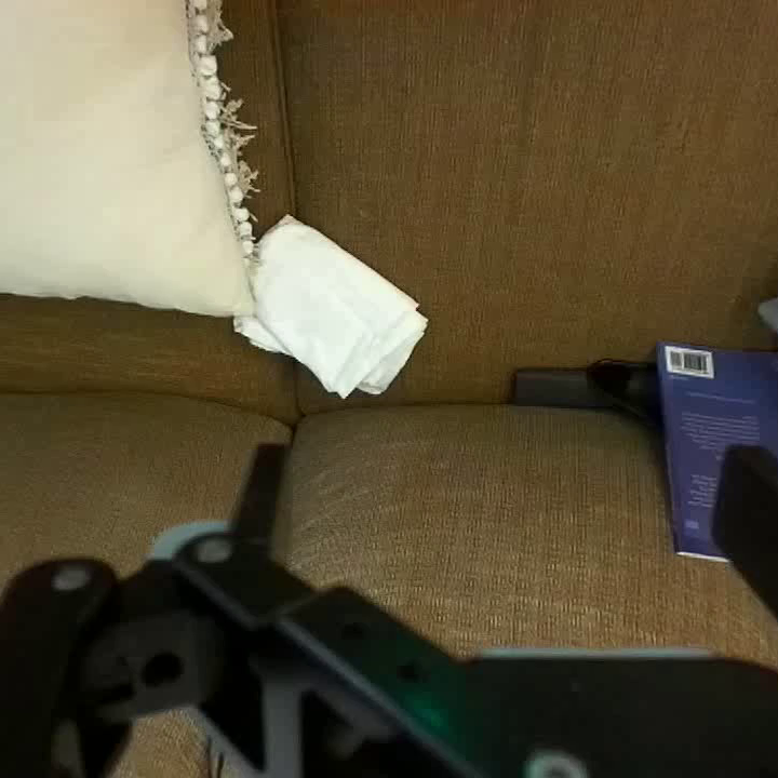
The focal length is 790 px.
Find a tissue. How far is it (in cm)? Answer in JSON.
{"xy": [338, 308], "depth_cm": 85.6}
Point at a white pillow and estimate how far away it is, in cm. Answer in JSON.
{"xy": [22, 139], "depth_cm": 71.3}
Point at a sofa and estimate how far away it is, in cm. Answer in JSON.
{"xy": [572, 196], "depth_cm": 77.1}
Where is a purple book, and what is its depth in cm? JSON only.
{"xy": [718, 412], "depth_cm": 76.4}
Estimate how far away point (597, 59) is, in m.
0.71
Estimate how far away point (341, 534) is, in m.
0.76
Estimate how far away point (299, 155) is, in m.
0.81
